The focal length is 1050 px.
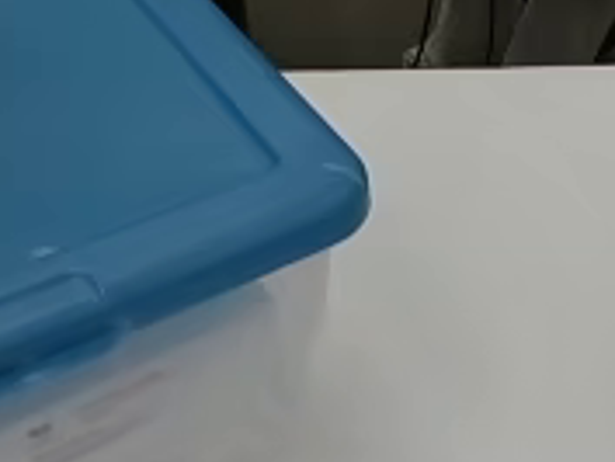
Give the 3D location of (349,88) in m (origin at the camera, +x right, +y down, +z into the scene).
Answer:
(0.030, -0.103, 0.764)

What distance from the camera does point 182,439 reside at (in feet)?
1.47

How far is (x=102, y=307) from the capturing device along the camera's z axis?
352mm

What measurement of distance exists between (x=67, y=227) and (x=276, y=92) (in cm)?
10.0

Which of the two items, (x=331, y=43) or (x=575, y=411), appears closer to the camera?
(x=575, y=411)

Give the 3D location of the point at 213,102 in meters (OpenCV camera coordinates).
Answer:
(-0.037, -0.051, 0.419)

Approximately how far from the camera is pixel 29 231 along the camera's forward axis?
14.85 inches

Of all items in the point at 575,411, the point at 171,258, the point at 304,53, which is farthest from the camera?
the point at 304,53

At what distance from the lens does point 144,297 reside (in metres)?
0.36

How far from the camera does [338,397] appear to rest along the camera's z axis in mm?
559

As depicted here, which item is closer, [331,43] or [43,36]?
[43,36]

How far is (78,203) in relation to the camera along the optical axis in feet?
1.27

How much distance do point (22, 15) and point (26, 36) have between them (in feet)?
0.05

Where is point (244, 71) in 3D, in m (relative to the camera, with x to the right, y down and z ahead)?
(-0.025, -0.064, 0.428)

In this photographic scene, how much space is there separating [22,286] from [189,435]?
12.4 cm

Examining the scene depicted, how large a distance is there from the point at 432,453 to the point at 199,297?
0.21 m

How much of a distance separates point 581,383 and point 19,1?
1.108 feet

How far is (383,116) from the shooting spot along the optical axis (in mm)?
739

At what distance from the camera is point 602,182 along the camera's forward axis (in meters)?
0.67

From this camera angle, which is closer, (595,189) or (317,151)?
(317,151)

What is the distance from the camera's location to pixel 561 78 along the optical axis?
0.76 meters

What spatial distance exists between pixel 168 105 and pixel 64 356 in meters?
0.12

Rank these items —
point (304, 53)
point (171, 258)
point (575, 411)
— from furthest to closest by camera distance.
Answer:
point (304, 53) > point (575, 411) > point (171, 258)
